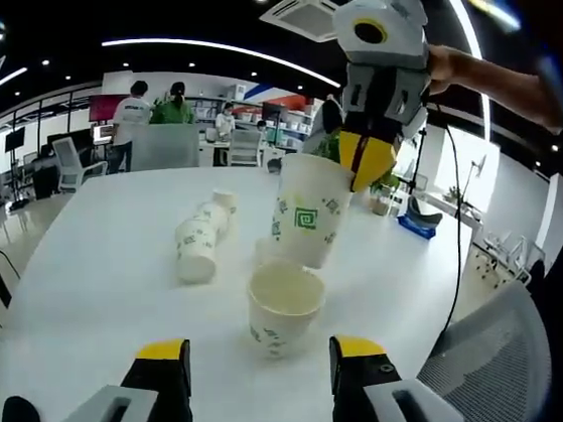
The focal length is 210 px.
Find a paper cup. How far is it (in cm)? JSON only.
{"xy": [312, 200], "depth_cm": 15.5}
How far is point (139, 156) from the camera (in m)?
1.040
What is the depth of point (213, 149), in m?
2.600
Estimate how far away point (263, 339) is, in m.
0.206
